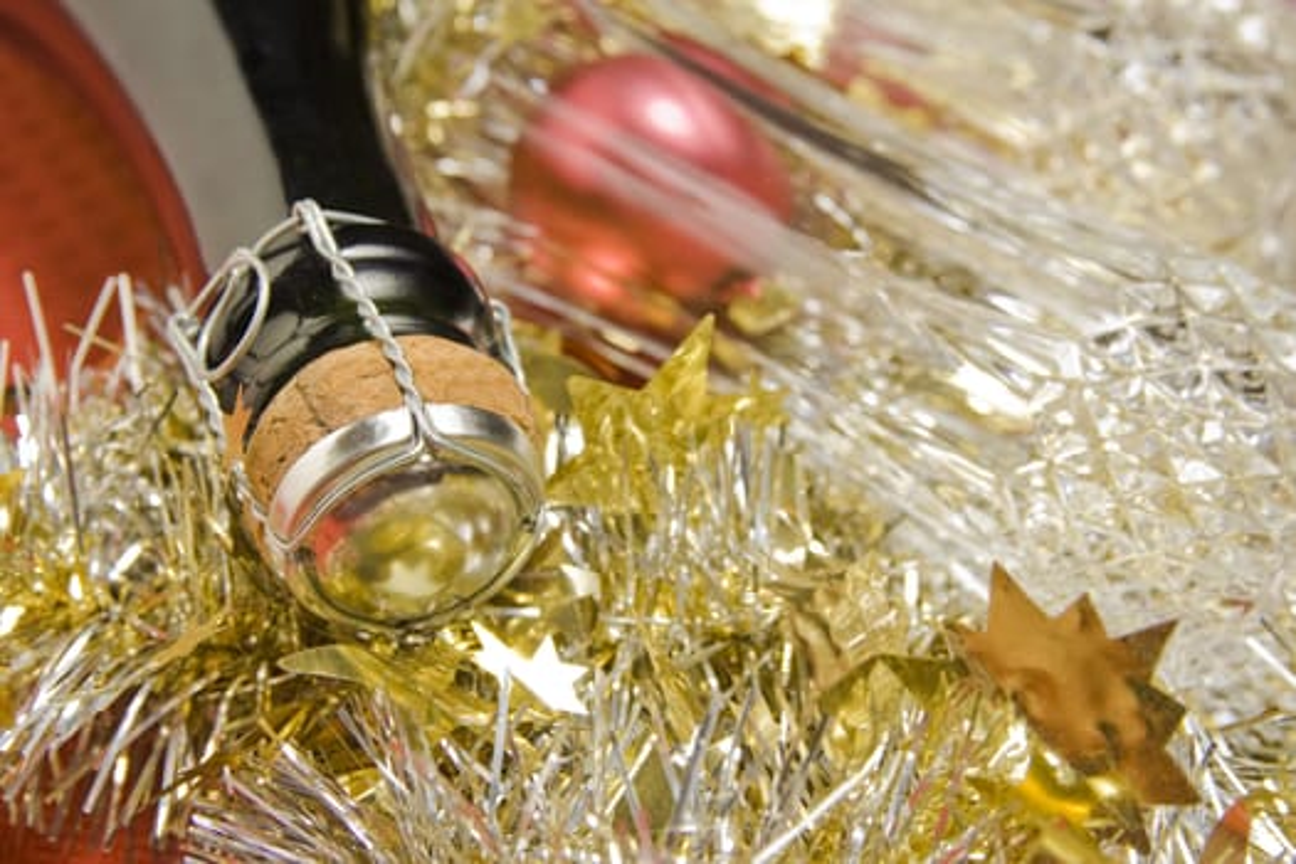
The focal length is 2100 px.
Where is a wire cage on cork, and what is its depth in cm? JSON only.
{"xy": [366, 420], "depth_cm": 21.4}
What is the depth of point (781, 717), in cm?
23.7
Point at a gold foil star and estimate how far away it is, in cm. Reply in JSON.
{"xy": [1084, 689], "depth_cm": 21.8}
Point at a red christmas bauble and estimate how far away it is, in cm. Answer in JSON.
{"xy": [635, 196], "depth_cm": 33.0}
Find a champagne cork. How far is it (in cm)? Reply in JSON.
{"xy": [371, 396], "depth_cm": 21.7}
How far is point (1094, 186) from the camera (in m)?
0.399
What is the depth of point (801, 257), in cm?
30.4
